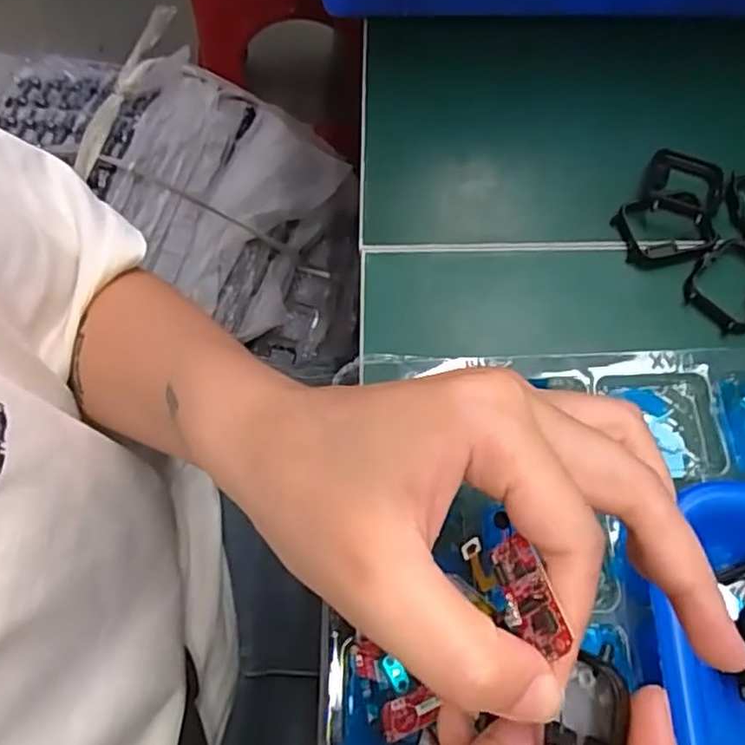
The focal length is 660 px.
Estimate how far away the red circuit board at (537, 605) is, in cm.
15.9
